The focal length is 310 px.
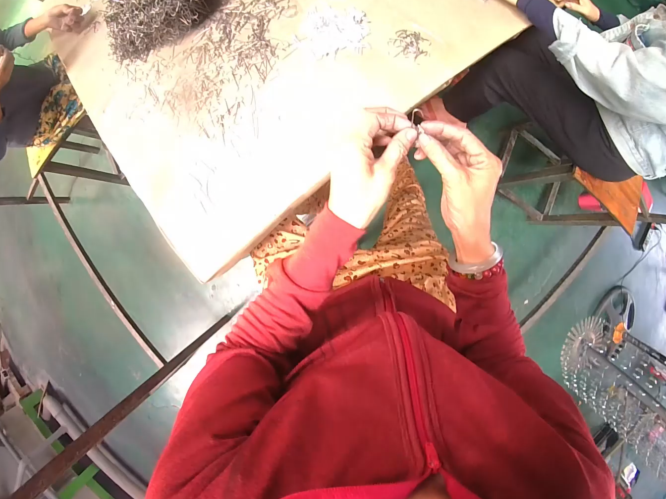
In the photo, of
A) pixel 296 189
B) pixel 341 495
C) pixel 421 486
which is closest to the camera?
pixel 341 495

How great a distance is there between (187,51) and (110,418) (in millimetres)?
762

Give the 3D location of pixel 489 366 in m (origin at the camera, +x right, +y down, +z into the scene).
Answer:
(0.184, 0.132, 0.301)

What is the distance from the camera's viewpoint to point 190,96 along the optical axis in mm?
405

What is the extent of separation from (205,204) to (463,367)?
1.297 ft

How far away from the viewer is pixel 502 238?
1.14m

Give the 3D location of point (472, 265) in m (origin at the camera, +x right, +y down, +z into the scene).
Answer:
(0.149, 0.015, 0.300)

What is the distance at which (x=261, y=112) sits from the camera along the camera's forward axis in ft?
1.32

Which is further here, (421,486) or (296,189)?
(296,189)

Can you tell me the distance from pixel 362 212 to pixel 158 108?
400 mm

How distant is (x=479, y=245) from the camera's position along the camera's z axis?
0.919ft

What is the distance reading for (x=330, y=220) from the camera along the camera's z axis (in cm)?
28.5

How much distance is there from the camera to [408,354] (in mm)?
244

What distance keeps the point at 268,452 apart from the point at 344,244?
0.20m

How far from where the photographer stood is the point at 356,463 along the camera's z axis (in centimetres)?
16.4

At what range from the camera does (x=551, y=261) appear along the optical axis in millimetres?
1151

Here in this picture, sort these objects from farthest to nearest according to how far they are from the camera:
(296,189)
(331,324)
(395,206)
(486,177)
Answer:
1. (395,206)
2. (296,189)
3. (331,324)
4. (486,177)

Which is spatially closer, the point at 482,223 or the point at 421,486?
the point at 421,486

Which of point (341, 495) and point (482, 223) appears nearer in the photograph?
point (341, 495)

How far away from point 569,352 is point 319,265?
875 mm

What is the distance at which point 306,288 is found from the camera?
305 millimetres

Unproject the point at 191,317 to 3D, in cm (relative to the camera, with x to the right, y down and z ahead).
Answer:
(-63.2, 30.2, 123.9)

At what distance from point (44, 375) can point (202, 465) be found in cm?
262.6
